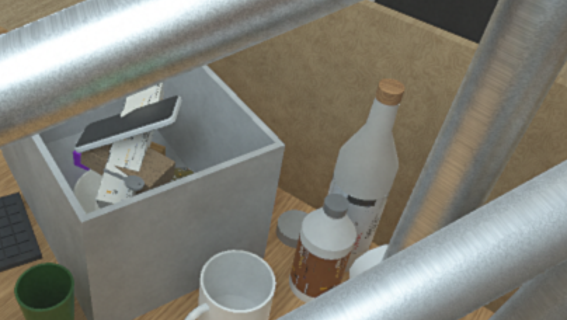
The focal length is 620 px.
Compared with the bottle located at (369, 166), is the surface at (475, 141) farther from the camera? no
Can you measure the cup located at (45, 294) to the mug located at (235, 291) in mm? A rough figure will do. 246
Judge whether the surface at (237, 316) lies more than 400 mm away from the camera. yes
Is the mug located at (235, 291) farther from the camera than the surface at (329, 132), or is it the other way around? surface at (329, 132)
